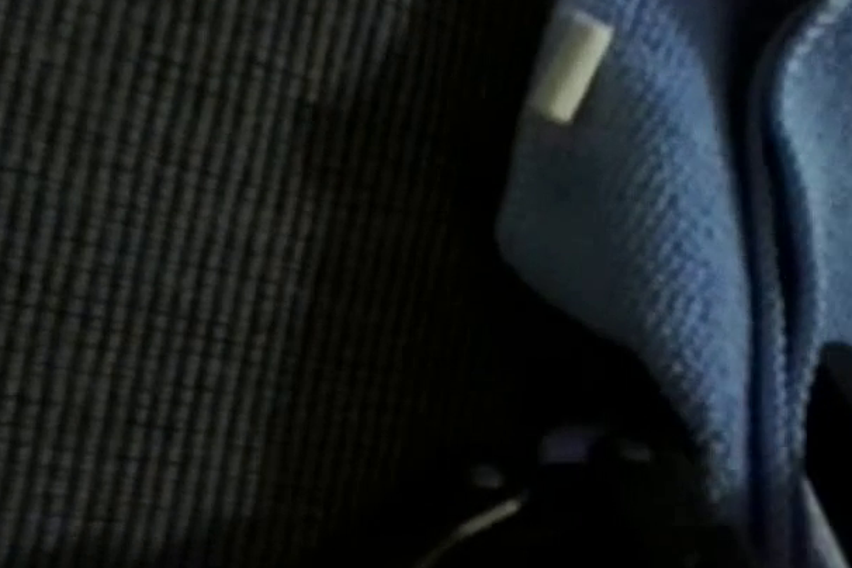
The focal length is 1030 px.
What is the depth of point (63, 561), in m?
0.14
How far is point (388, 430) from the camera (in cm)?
15.7
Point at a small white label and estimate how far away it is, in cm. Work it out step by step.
Location: (563, 83)
Edge pixels: (545, 117), (593, 19)
Size in pixels = √((593 − 545)² + (117 − 19)²) = 109 px
Physical size ≈ 1.5 cm
Distance = focal length × physical size ÷ size in pixels = 1030 × 1.5 ÷ 109 = 14.2 cm
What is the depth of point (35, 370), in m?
0.14
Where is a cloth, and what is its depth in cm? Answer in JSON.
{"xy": [737, 214], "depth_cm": 14.0}
